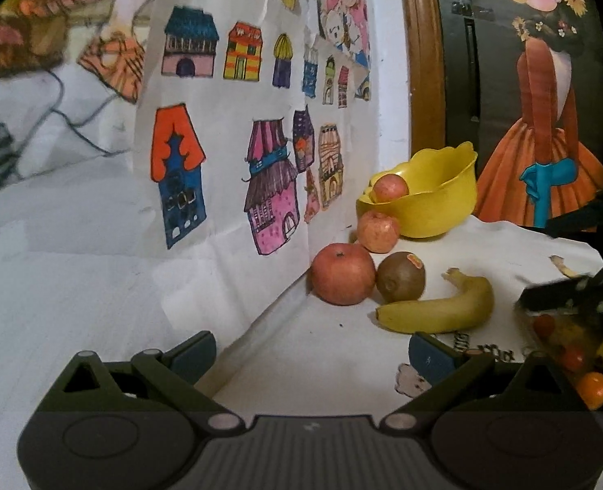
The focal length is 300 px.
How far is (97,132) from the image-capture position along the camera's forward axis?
0.109 metres

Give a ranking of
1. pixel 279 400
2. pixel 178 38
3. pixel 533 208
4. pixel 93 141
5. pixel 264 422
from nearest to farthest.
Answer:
pixel 264 422
pixel 93 141
pixel 178 38
pixel 279 400
pixel 533 208

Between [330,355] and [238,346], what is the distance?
7.7cm

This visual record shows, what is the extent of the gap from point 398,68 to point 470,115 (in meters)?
0.309

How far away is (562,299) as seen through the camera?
12.8 cm

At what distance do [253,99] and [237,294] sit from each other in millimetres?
145

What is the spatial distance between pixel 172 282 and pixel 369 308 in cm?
20.7

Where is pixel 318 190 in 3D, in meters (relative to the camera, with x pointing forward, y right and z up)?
(0.336, 0.018, 0.062)

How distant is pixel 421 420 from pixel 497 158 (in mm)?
918

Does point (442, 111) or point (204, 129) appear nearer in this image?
point (204, 129)

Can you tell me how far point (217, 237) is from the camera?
197 millimetres

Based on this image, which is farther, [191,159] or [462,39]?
[462,39]

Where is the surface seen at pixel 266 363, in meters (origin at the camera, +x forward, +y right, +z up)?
(0.232, -0.029, -0.096)

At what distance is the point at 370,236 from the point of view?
417 millimetres

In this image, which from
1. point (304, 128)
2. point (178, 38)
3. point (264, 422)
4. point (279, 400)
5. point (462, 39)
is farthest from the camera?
point (462, 39)

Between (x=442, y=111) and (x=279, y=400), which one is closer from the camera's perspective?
(x=279, y=400)

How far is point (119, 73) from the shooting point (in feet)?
0.360

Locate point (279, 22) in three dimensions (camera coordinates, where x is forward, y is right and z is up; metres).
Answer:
(0.209, -0.021, 0.193)

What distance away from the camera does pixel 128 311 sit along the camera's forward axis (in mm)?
137

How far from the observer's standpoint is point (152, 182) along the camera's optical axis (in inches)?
5.71

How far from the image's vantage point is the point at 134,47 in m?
0.112

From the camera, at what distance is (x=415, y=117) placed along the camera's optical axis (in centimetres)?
57.2

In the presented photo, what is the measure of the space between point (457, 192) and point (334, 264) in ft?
0.777
